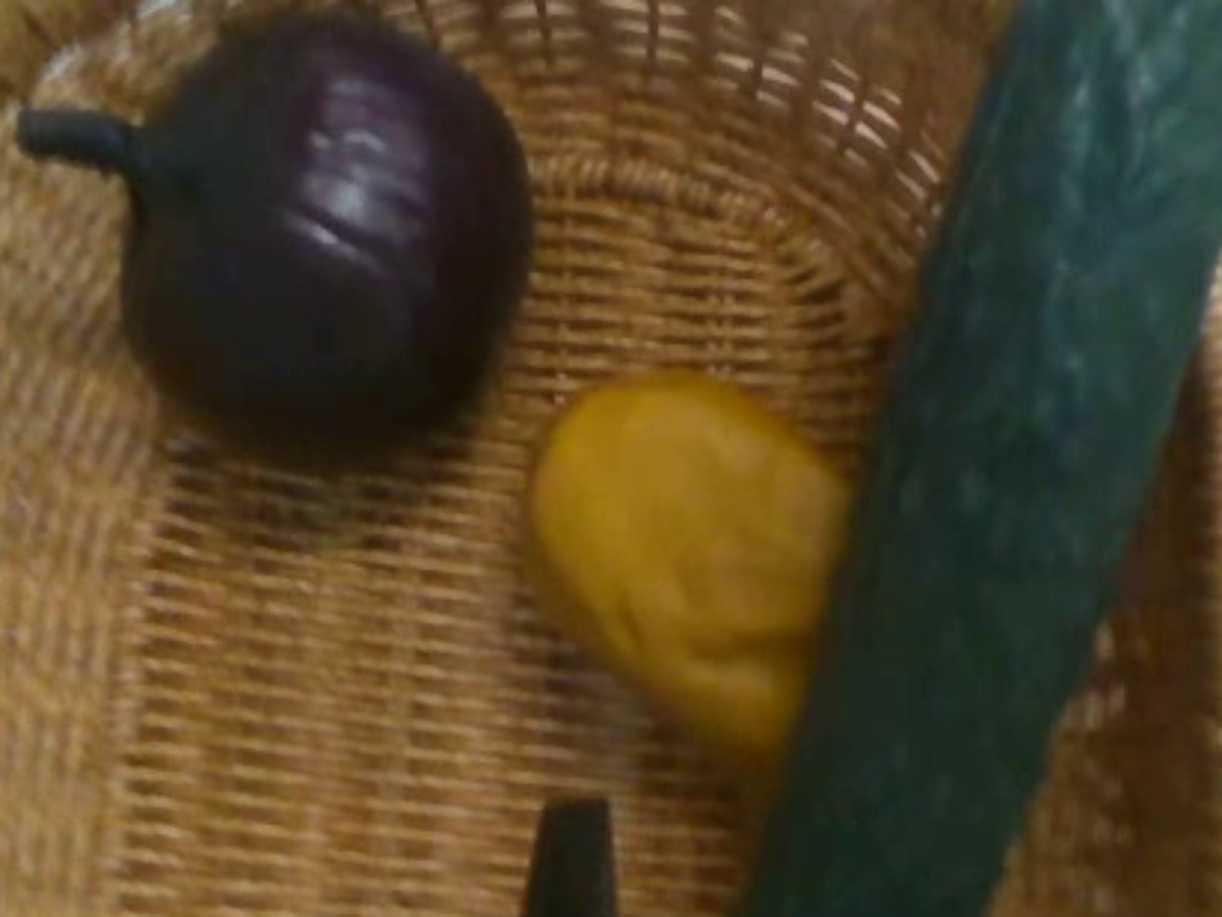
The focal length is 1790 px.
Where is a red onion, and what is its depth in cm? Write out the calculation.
Position in the image: (318, 224)
Edge pixels: (223, 34), (392, 443)
Apparent size = sqrt((392 - 223)^2 + (443 - 34)^2) = 443 px
True size ≈ 7.7 cm
Distance from the camera = focal length * true size / apparent size = 1790 * 7.7 / 443 = 31.1 cm
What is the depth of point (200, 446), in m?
0.365
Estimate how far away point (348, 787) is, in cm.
34.8
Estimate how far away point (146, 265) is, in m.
0.310
